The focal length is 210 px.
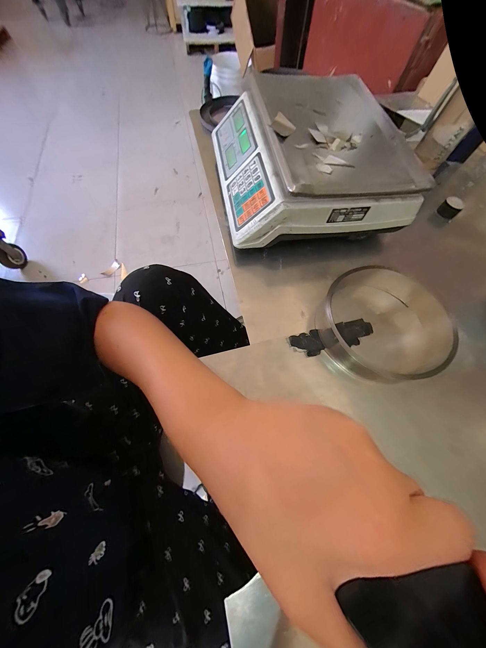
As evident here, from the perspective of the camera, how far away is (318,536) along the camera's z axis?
8.7 centimetres

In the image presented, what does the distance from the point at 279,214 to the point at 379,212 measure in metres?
0.171

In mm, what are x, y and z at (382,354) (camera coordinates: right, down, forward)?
(212, 47, 323)

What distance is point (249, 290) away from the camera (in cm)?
37.1

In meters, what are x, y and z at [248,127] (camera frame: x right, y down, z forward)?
(0.010, -0.367, 0.396)

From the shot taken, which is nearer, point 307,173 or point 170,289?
point 307,173

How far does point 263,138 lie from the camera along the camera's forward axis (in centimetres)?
36.4

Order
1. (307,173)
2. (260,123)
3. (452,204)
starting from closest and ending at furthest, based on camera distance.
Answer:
(307,173)
(260,123)
(452,204)

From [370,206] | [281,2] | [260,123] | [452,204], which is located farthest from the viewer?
[281,2]

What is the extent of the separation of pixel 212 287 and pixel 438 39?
3.643 ft

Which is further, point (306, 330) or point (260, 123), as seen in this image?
point (260, 123)

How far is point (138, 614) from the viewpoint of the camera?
1.058ft

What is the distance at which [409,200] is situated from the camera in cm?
33.9

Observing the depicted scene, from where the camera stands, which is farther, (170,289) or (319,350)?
(170,289)

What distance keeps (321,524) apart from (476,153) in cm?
89.8

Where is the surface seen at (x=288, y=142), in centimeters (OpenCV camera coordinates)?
(7.0, -27.6, 32.3)

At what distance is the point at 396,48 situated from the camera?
2.105 ft

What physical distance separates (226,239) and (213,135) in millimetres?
260

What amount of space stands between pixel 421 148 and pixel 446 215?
0.588 ft

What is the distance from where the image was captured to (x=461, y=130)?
449 mm

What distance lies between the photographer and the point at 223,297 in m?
1.203

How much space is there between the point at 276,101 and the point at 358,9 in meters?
0.709

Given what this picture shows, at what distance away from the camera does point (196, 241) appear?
1.388 meters
